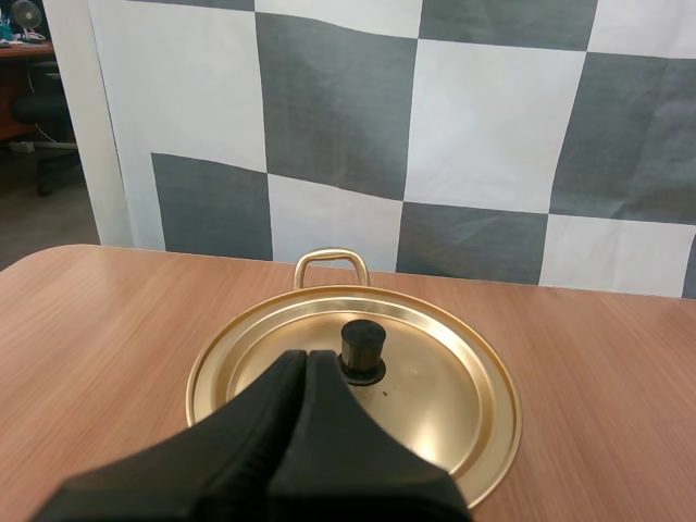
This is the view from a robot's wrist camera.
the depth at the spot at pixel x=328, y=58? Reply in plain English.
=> It's about 40.7 centimetres away.
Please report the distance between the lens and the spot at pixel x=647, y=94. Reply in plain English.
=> The camera is 40.1 centimetres from the spot at pixel x=647, y=94.
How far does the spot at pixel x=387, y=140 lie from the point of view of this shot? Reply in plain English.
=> Roughly 42.9 centimetres from the viewpoint.
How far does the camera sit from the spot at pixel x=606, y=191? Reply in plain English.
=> 43.6 centimetres or so.
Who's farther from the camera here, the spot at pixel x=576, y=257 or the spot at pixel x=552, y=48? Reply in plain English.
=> The spot at pixel x=576, y=257 is farther.
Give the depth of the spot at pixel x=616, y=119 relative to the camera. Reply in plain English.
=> The spot at pixel x=616, y=119 sits about 41.1 centimetres away.
